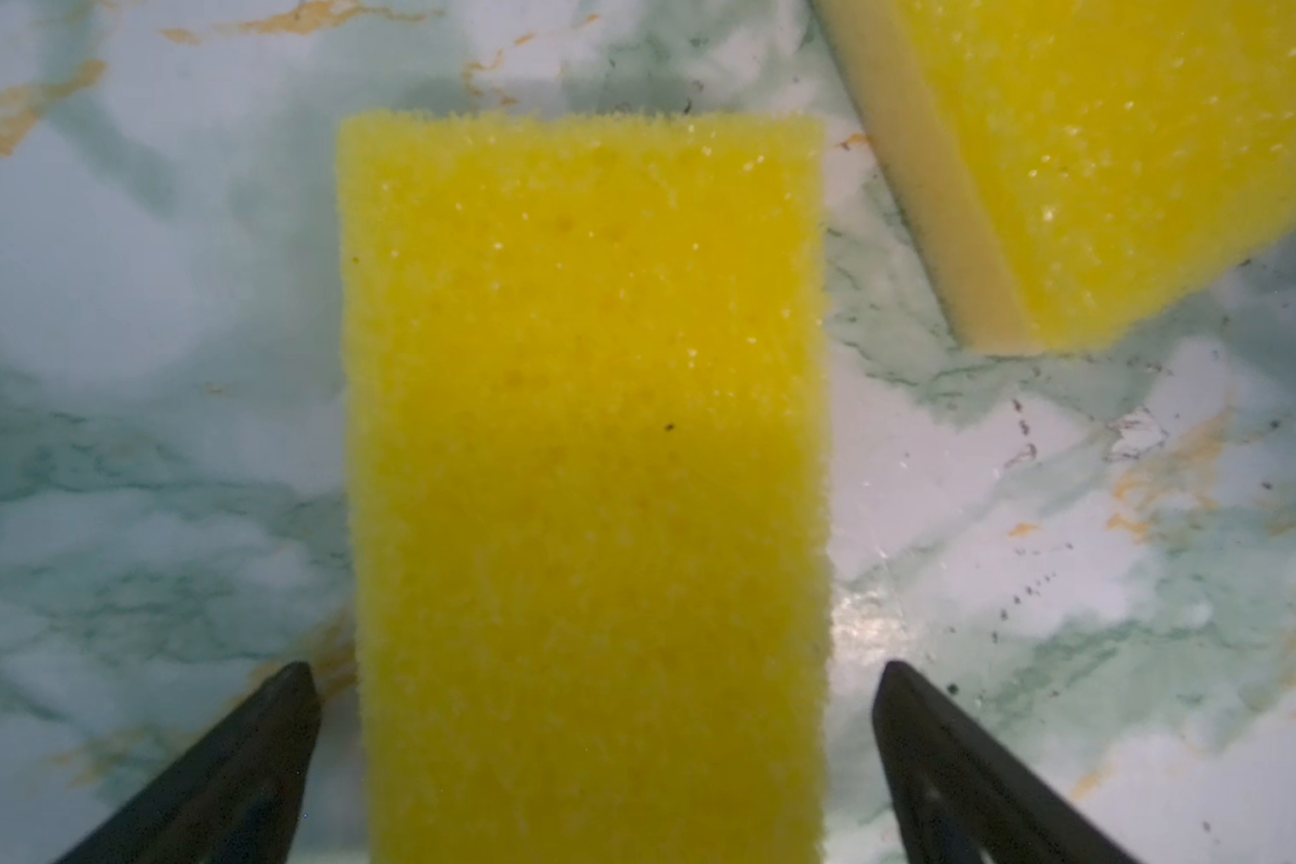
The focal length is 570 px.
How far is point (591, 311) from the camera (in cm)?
8.0
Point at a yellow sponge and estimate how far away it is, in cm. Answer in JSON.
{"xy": [1110, 55], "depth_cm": 8.4}
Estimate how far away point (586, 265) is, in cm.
8.0
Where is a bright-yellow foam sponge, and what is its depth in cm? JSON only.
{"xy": [583, 268], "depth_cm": 8.0}
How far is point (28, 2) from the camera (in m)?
0.090
